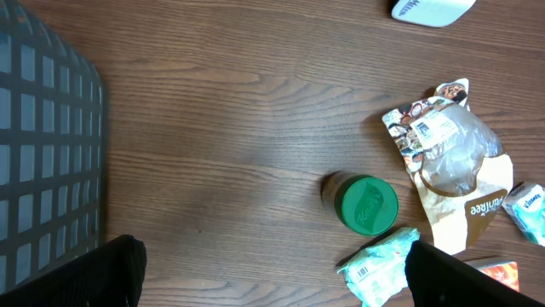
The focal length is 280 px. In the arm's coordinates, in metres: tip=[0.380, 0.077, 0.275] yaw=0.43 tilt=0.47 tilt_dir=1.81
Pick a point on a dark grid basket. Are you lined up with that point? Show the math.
Dark grid basket: at (54, 99)
Spot straight below the gripper: (253, 179)
Offset right in the picture ≈ -0.165 m
Offset up in the picture ≈ 0.075 m
Picture right, in the arm's axes = (cos(yaw), sin(yaw)) = (cos(0.43), sin(0.43)) = (0.909, 0.417)
Picture up, in the arm's axes = (-sin(yaw), cos(yaw)) = (-0.417, 0.909)
Move = offset right × picture right + offset up × picture up = -0.165 × (0.909, 0.417) + 0.075 × (-0.417, 0.909) = (-0.181, -0.001) m
Goal = tip + move = (0.380, 0.077) + (-0.181, -0.001) = (0.199, 0.076) m
Length of the move = √((-0.181)² + (-0.001)²) = 0.181 m
Lined up (within 0.02 m)? 0.181 ≥ 0.02, so no
